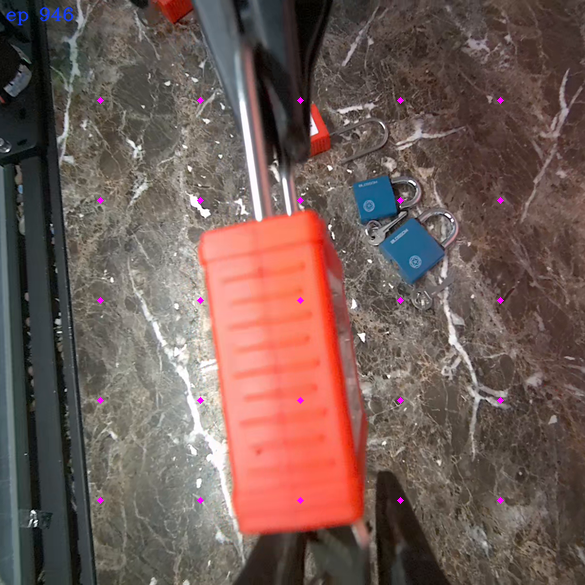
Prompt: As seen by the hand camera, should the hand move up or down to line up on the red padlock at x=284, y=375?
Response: From the wrist cam's viewpoint, getting the tool on the red padlock at x=284, y=375 means going up.

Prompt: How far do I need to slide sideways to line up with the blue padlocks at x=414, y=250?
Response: To be in line with the blue padlocks at x=414, y=250, the fingertips should slide 70mm to the right.

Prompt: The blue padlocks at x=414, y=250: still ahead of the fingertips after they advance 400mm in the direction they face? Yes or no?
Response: no

